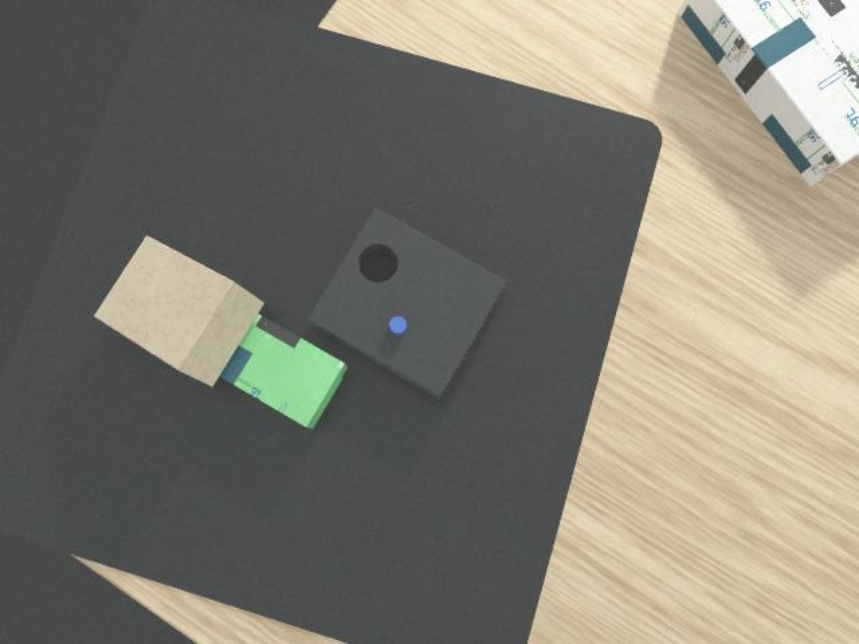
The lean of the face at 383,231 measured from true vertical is 90 deg.
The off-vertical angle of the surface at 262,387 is 90 deg.
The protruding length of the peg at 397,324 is 0.7 cm.
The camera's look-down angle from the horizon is 80 deg.
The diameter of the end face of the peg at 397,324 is 1.0 cm.
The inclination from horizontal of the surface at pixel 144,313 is 24 deg.
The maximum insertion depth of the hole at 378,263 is 1.3 cm.
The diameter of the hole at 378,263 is 2.4 cm.
